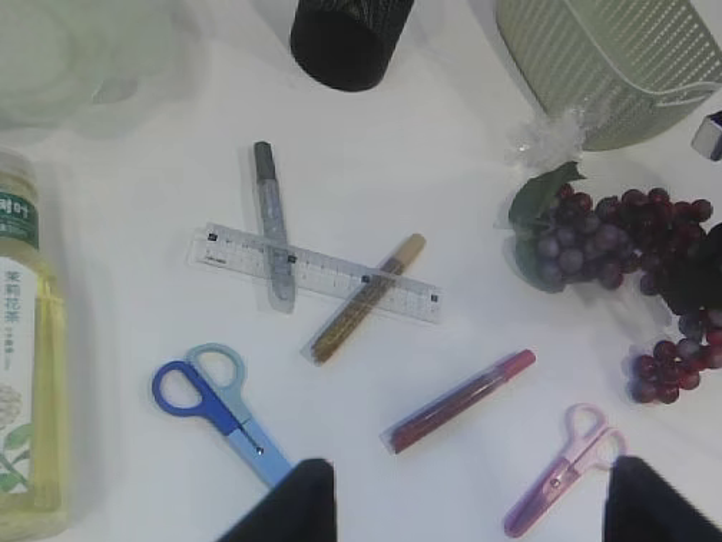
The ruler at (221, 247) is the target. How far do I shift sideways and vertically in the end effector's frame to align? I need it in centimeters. Left by 15.6 cm, down by 4.6 cm.
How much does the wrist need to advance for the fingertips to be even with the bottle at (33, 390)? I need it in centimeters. About 19.0 cm.
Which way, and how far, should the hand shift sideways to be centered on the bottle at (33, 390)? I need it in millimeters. Left by 199 mm.
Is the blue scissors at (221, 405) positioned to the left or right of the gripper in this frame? Left.
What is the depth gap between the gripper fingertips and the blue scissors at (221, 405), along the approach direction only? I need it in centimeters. About 26.3 cm.
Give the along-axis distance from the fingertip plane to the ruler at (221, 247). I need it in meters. About 0.333 m.
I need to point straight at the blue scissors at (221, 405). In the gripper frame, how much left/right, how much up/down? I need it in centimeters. Left by 14.3 cm, down by 12.1 cm.
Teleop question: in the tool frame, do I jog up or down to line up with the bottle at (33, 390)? Down.
